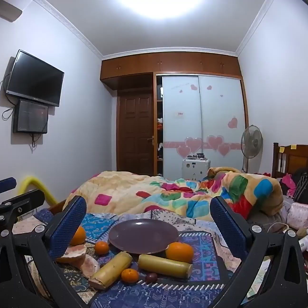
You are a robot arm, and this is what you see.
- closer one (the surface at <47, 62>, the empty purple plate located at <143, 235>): The empty purple plate located at <143, 235>.
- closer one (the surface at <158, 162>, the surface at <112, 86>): The surface at <158, 162>.
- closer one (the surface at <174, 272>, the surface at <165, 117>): The surface at <174, 272>.
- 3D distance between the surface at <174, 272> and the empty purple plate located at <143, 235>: 0.18 m.
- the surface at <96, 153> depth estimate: 2.38 m.
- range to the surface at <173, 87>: 2.20 m.
